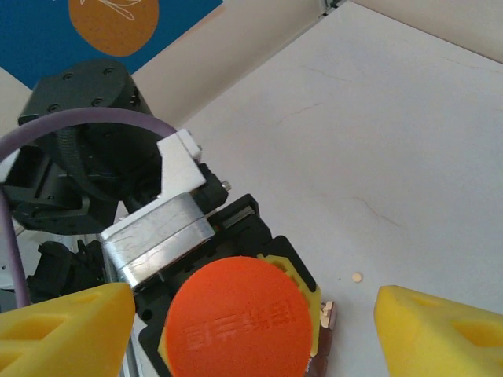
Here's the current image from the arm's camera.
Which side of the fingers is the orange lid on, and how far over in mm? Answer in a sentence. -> The lateral offset of the orange lid from the gripper fingertips is 5 mm left.
